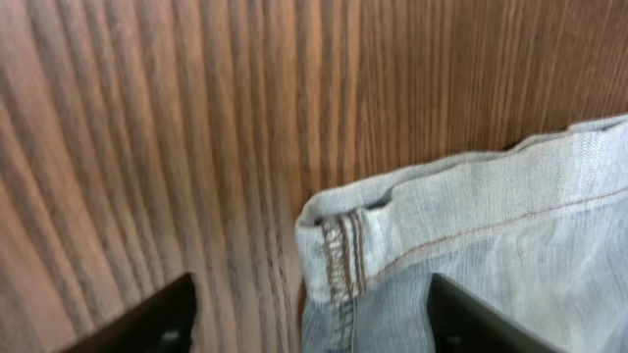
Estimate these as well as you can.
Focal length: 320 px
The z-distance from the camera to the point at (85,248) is 9.8 cm.
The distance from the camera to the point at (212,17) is 7.8 cm.
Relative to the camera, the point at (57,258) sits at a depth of 9.7 cm.
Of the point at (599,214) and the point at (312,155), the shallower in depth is the point at (312,155).
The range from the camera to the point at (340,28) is 8.5 cm.
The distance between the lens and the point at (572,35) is 9.7 cm.
